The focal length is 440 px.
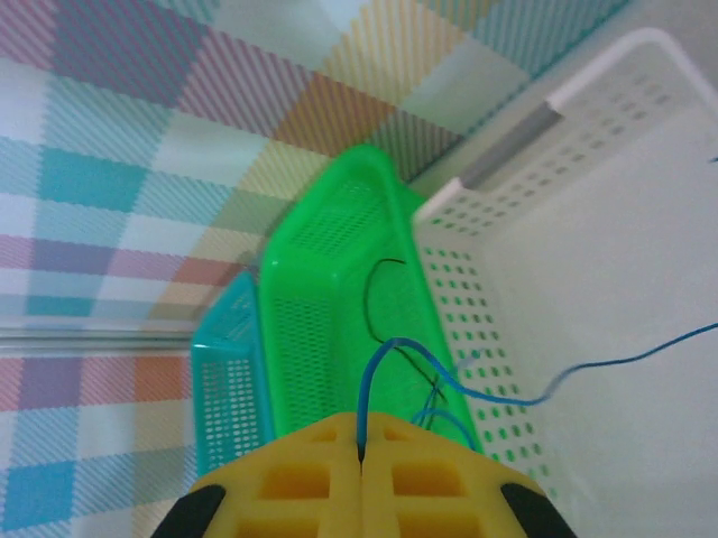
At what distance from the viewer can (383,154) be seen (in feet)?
1.282

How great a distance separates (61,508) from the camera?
2.271ft

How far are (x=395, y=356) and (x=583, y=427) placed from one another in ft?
0.671

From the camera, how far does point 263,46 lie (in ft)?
1.073

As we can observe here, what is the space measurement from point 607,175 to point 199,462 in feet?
2.117

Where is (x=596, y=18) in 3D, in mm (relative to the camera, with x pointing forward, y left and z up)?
(349, -194, 202)

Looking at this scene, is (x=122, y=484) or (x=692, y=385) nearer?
(x=692, y=385)

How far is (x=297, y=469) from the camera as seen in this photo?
0.235 feet

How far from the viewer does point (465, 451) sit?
0.073 meters

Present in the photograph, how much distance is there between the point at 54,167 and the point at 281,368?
0.305 m

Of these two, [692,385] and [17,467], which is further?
[17,467]

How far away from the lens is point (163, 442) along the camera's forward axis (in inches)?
32.08

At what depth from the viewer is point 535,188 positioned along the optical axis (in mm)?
343

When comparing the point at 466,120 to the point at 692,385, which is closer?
the point at 692,385

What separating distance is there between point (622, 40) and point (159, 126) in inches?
13.70

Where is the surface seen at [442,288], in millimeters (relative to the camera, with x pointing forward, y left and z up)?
(351, -71, -14)

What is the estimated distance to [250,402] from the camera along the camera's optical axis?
732 mm

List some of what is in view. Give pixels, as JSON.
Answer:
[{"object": "blue cable", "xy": [628, 360]}]
